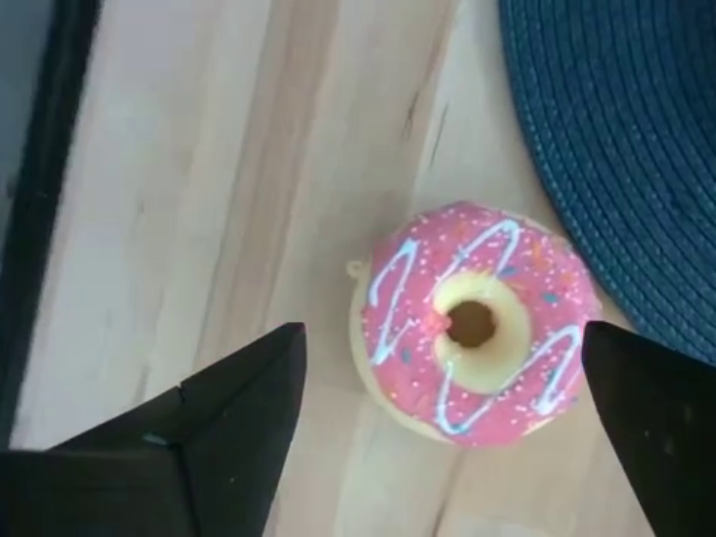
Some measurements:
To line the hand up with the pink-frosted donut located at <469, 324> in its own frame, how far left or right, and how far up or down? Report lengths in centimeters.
right 1.0, then down 2.3

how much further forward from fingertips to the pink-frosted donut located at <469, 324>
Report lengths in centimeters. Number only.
5.7

